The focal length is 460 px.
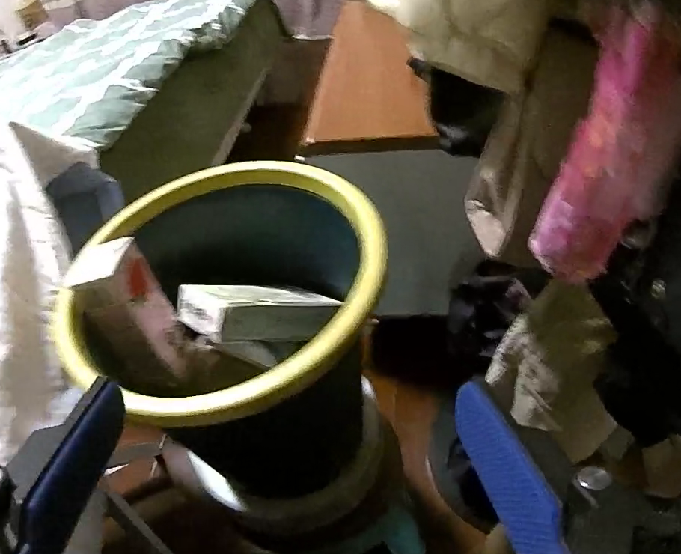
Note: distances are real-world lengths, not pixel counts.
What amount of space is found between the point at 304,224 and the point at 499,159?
0.17m

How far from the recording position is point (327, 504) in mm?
439

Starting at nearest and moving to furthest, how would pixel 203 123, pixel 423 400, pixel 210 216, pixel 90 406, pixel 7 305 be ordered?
pixel 90 406 → pixel 7 305 → pixel 210 216 → pixel 423 400 → pixel 203 123

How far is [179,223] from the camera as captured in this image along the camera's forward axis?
386mm

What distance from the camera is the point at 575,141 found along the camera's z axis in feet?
0.67

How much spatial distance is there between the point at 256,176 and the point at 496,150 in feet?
0.65

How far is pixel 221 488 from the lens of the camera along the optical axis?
0.44m

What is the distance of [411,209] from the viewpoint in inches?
27.61

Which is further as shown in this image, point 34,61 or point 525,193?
point 34,61

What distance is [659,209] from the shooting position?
19.0 cm

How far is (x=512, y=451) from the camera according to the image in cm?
8.4

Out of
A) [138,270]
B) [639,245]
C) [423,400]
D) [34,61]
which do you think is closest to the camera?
[639,245]

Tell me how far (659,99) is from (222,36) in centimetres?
154.4

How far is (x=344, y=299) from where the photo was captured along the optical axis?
406mm

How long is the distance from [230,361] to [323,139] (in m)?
0.40

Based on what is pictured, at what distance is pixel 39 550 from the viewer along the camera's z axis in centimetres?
5.5

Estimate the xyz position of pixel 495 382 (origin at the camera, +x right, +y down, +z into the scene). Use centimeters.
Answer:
(17.0, 11.5, 47.3)

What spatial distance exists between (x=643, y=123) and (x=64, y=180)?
24.23 inches

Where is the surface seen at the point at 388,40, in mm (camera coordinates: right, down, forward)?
(119, -532, 941)

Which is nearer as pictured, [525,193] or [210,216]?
[525,193]

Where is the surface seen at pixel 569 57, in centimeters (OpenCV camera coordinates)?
(14.8, -13.4, 23.9)

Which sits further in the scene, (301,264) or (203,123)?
(203,123)
